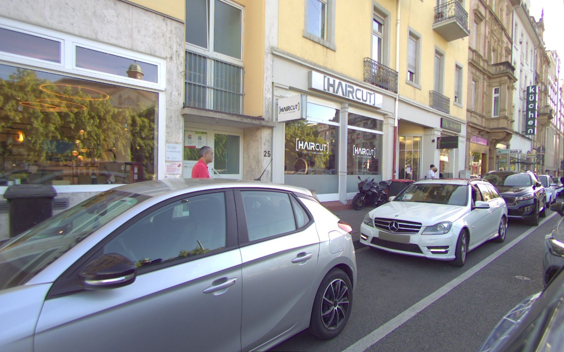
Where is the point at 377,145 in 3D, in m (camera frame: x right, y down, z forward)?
(4.11, -1.07, 12.09)

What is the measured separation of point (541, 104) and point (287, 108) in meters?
41.8

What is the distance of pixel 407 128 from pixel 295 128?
19.4 ft

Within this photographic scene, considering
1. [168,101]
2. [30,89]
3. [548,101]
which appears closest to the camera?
[168,101]

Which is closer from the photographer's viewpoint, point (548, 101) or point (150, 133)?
point (150, 133)

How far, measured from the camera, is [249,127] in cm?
812

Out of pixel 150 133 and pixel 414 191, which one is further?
pixel 150 133

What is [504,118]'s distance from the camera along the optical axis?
20582 mm

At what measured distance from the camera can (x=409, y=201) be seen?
5.92 meters

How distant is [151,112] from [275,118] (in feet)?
10.4

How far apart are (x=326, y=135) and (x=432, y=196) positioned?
431 cm

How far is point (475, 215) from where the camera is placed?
5.25 m

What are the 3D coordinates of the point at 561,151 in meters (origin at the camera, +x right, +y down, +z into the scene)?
(53.44, -3.88, 54.93)

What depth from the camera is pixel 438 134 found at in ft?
50.0

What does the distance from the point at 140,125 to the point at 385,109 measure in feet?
29.5

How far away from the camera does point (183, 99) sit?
6.27 meters

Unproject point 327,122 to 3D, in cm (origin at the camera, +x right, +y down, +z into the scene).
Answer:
(165, -162, 968)

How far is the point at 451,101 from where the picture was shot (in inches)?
622

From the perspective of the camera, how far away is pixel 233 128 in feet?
26.6

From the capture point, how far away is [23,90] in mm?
10798

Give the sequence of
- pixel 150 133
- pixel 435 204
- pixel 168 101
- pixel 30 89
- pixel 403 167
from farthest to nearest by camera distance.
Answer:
pixel 403 167
pixel 30 89
pixel 150 133
pixel 168 101
pixel 435 204

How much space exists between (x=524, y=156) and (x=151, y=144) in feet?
117
